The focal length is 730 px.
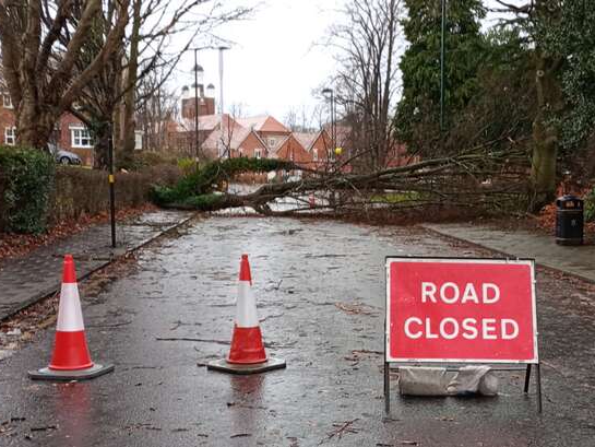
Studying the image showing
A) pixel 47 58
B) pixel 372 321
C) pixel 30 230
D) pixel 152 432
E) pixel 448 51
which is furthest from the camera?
pixel 448 51

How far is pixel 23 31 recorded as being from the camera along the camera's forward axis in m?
20.7

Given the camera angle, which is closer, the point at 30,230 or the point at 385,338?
the point at 385,338

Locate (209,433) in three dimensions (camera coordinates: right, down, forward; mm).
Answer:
(-560, 1329, 4646)

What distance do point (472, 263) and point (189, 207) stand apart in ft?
85.6

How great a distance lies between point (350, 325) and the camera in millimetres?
8050

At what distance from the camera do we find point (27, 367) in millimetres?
6361

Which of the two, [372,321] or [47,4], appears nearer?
[372,321]

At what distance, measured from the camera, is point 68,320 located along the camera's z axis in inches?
240

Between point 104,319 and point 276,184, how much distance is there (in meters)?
19.5

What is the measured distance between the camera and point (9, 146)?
15077mm

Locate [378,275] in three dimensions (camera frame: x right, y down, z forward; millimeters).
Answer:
(1325, 859, 11989)

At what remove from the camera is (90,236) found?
17295 millimetres

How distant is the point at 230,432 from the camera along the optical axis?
467 centimetres

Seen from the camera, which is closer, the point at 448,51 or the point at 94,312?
the point at 94,312

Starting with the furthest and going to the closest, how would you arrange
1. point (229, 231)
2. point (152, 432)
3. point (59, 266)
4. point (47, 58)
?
point (229, 231), point (47, 58), point (59, 266), point (152, 432)

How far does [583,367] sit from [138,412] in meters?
3.78

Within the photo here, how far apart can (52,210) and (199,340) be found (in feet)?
37.7

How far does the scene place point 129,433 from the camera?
4682 millimetres

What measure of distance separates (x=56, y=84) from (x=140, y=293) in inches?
417

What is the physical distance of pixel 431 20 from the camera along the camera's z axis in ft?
135

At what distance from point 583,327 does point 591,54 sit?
26.9 feet

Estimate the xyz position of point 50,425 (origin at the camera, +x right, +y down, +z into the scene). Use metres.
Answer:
(-1.62, 1.33, 4.82)
